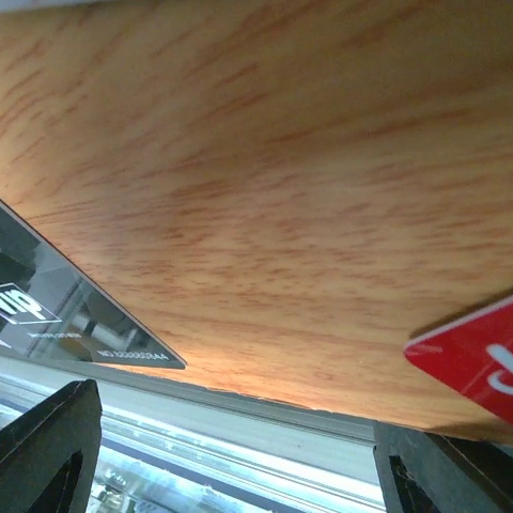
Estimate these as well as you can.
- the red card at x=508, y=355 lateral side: Right.
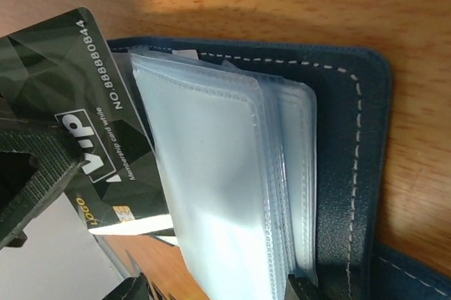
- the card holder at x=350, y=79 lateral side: Right.
